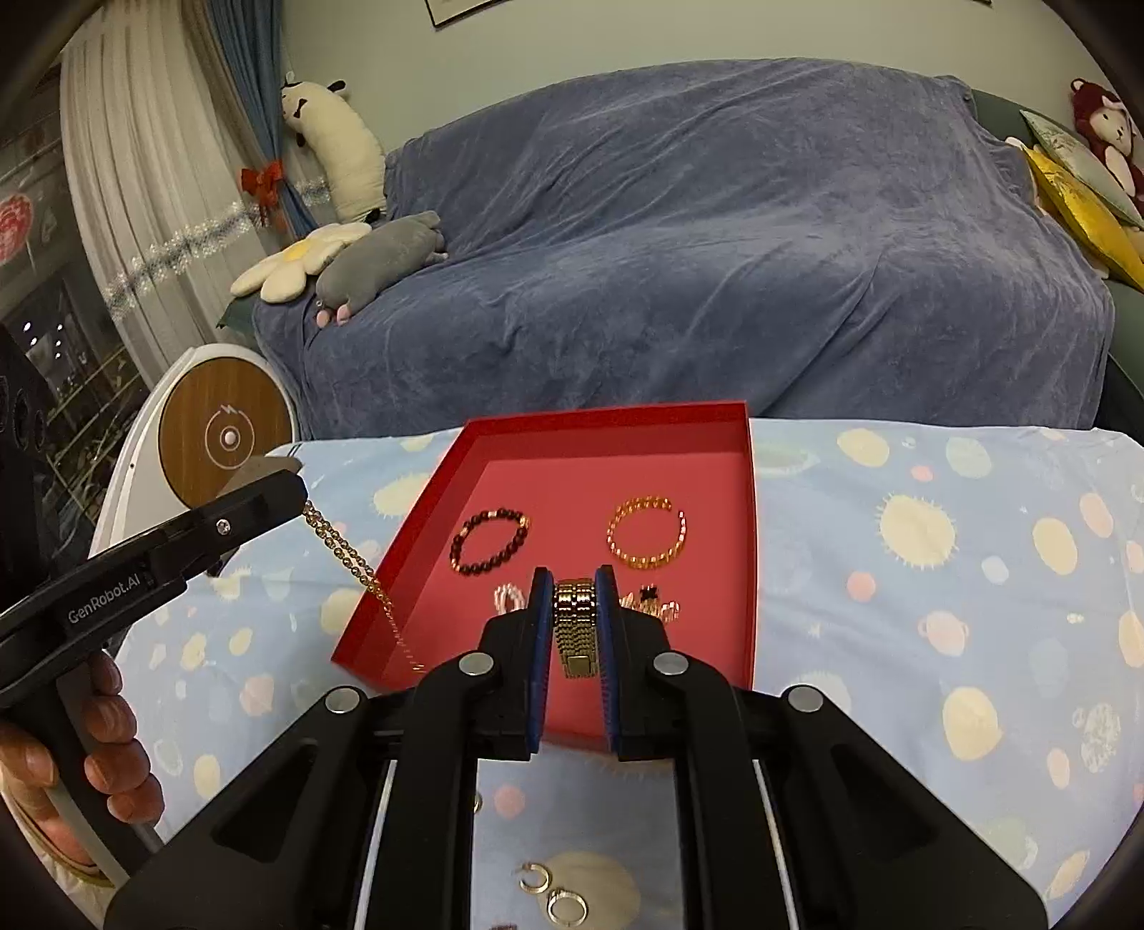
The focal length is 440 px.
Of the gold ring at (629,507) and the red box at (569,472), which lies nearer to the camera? gold ring
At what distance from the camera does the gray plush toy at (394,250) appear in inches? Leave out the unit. 42
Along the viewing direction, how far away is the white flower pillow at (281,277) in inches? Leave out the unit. 40
